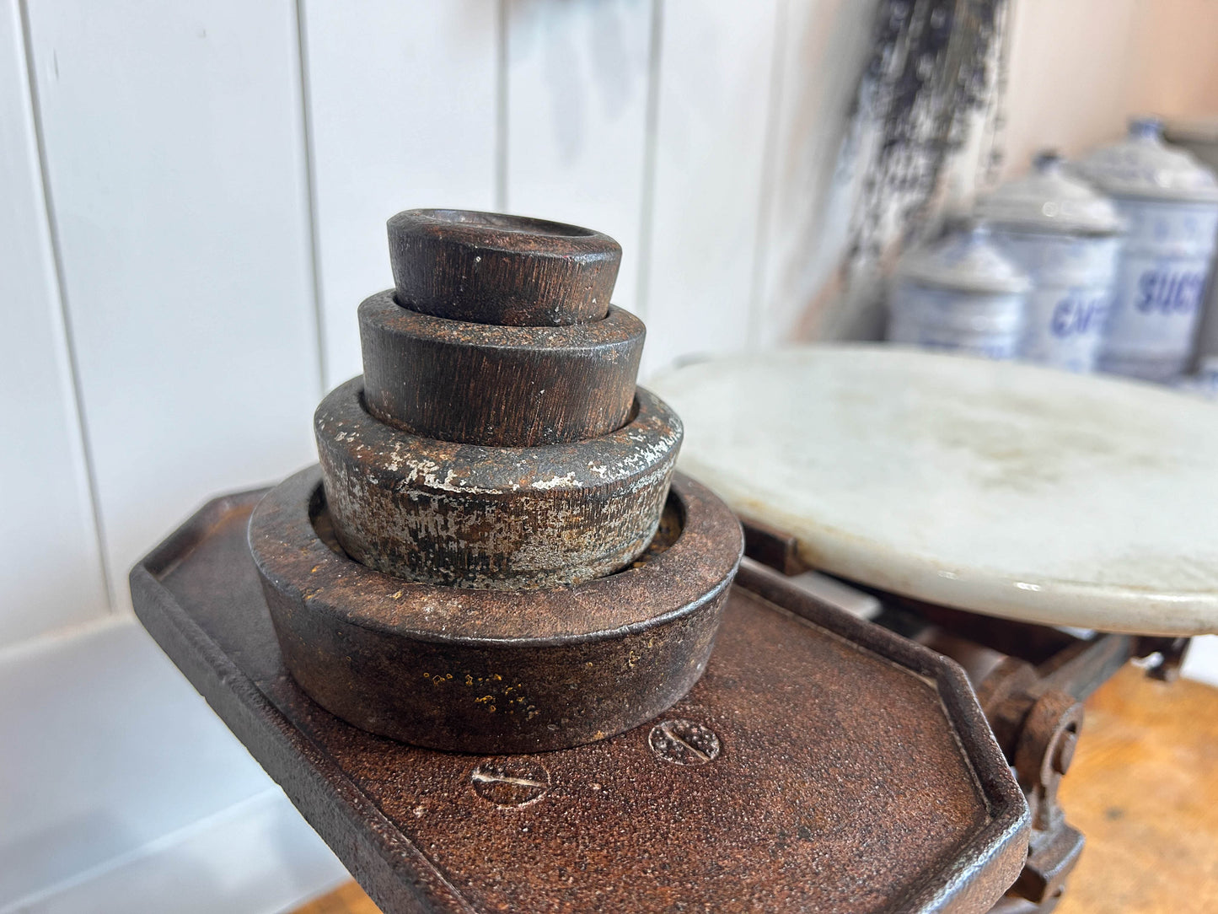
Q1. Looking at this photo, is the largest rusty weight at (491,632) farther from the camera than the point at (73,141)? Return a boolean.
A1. False

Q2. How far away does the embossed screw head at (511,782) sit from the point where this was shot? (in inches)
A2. 11.9 inches.

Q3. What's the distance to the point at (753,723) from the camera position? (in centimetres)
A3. 32.4 centimetres.

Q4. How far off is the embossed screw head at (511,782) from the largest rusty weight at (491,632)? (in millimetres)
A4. 38 millimetres.

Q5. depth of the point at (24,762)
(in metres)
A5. 0.448 metres.

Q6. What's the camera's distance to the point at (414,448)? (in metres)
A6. 0.306 metres.

